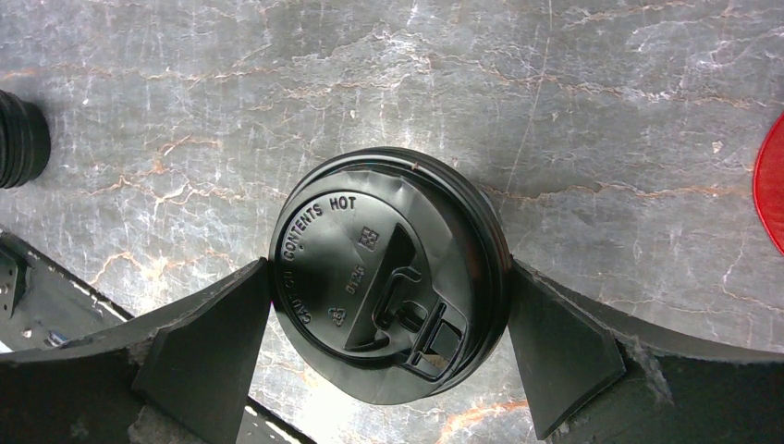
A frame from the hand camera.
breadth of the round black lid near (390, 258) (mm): 85
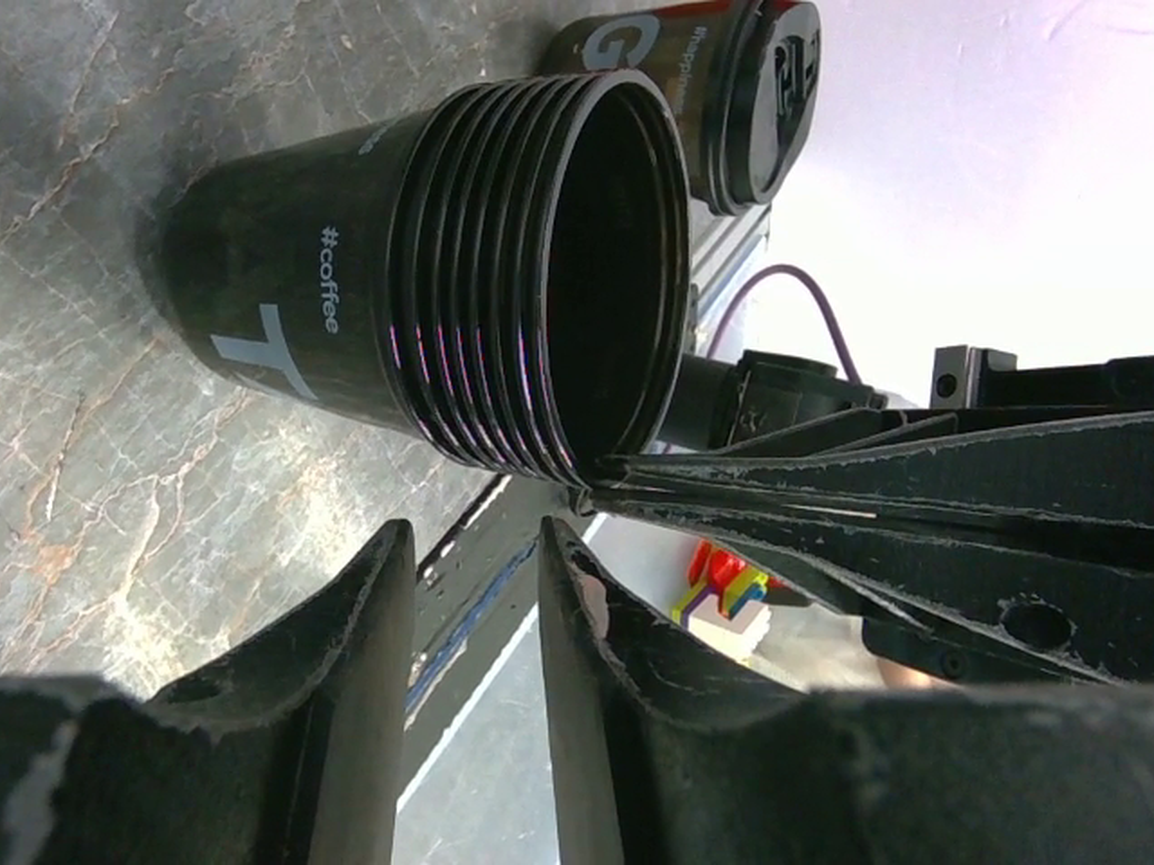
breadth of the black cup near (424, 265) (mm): 67
